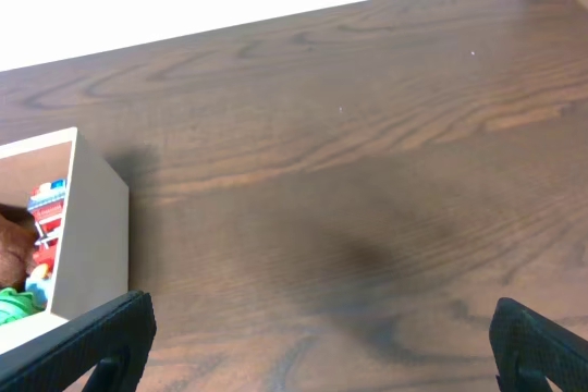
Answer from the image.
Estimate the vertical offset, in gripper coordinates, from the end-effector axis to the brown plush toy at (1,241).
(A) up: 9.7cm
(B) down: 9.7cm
B
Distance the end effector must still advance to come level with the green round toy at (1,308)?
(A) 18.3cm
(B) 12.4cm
B
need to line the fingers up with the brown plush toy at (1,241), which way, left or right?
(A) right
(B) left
B
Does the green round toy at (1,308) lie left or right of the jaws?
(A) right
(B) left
B
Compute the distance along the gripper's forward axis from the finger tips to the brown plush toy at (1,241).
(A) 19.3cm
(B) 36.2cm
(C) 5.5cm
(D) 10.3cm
A
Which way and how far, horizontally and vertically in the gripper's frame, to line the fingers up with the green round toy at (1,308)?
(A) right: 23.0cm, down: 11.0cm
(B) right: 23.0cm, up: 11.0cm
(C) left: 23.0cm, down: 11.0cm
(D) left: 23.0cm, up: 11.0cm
C
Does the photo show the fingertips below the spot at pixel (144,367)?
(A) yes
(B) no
B
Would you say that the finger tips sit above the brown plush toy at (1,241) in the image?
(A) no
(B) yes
A
